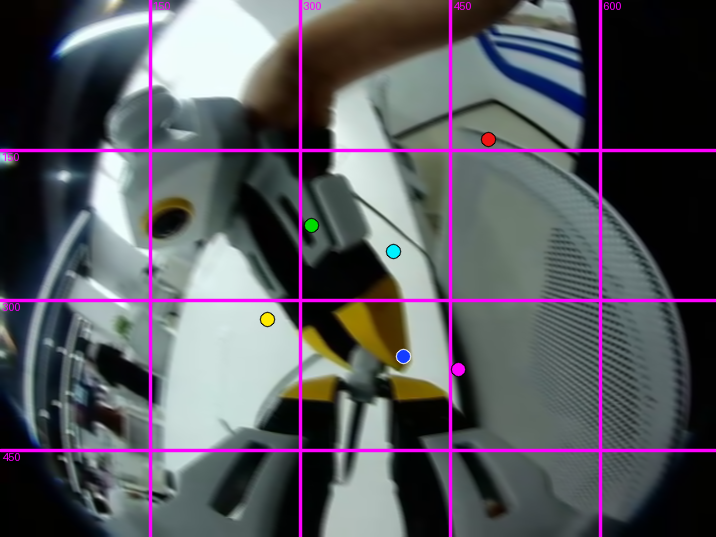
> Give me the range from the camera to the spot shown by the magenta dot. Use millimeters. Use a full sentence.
The z-distance from the camera to the spot shown by the magenta dot is 273 mm.
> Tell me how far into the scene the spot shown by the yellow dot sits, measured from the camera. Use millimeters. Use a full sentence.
The photo places the spot shown by the yellow dot at a depth of 517 mm.
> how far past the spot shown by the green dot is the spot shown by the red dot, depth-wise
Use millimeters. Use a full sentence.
The depth offset of the spot shown by the red dot relative to the spot shown by the green dot is 45 mm.
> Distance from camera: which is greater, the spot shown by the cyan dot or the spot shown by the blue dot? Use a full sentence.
Between the spot shown by the cyan dot and the spot shown by the blue dot, the more distant from the lens is the spot shown by the cyan dot.
